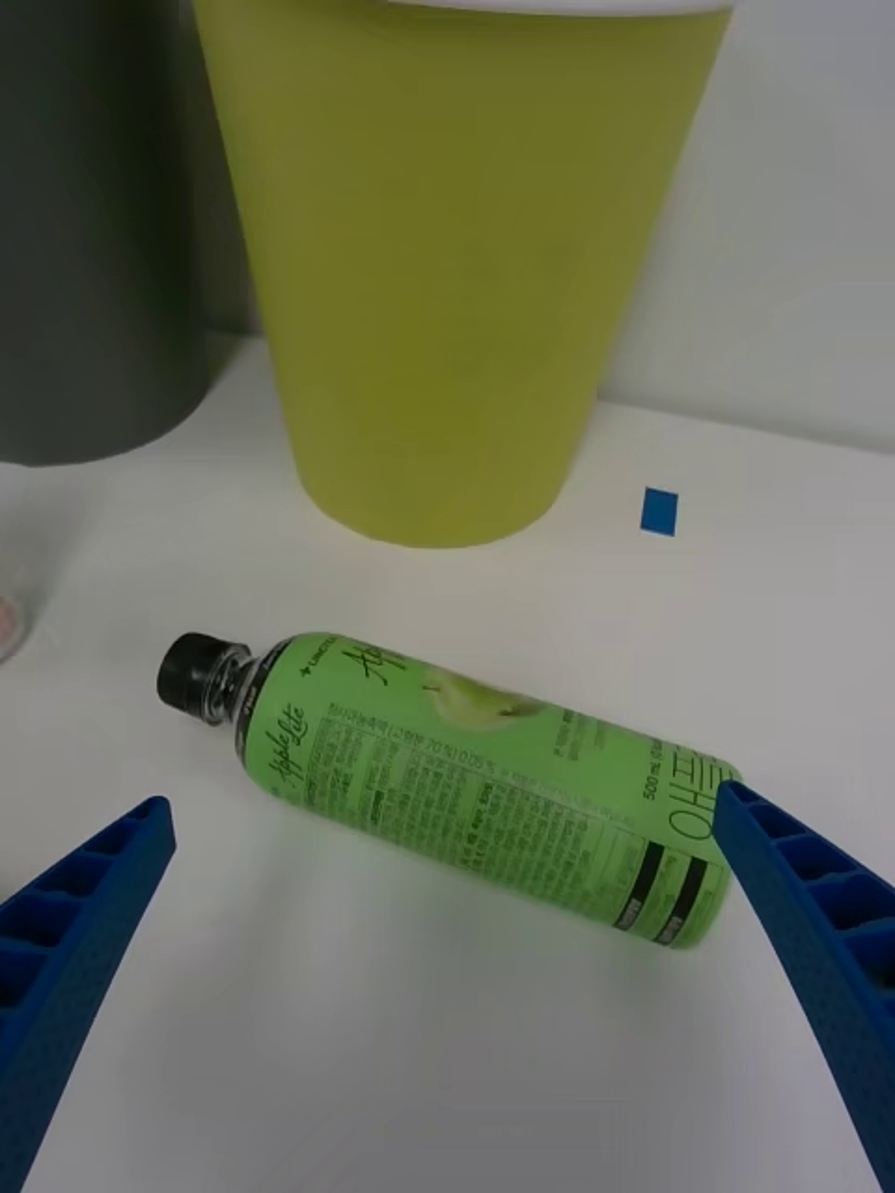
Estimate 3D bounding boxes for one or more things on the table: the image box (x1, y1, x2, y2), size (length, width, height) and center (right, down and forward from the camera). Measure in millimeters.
1. green plastic bottle: [158, 634, 738, 947], [199, 53, 65], [-11, 64, 257] mm

